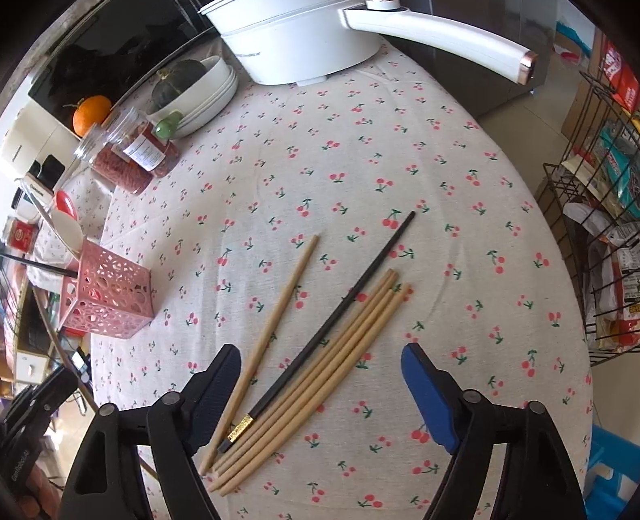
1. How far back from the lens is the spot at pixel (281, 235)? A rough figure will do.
That's 8 inches.
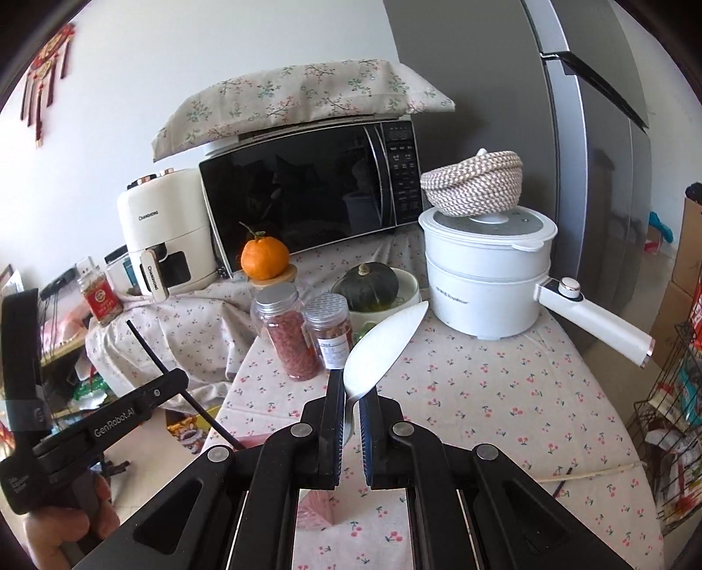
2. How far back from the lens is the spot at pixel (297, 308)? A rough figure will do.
That's 14 inches.
